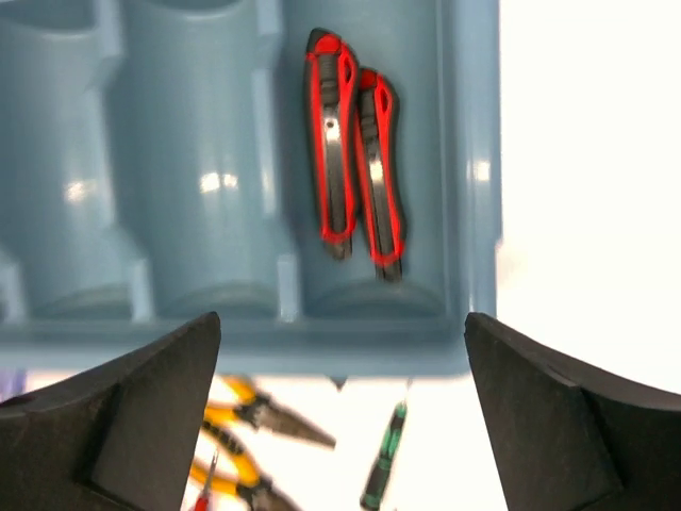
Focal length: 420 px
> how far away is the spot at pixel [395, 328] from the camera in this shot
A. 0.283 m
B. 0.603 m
A
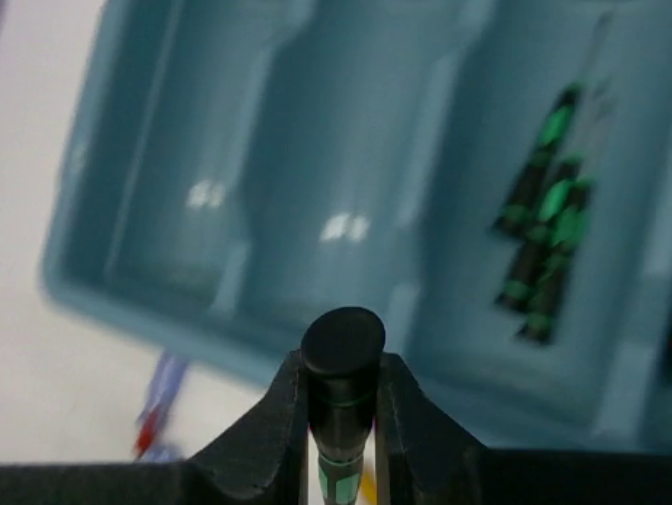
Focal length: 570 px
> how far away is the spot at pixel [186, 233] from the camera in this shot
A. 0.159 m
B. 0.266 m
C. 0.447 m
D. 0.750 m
C
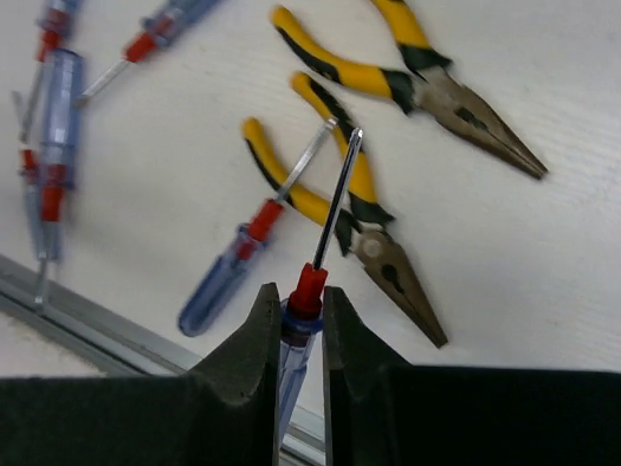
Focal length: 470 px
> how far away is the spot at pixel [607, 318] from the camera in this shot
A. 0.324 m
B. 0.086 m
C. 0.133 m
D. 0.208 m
D
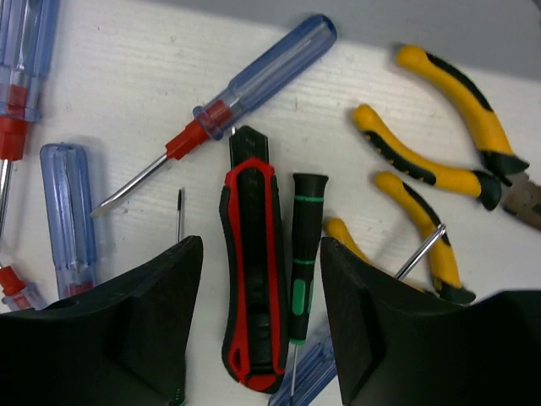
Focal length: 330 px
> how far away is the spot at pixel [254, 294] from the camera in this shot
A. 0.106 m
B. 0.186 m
B
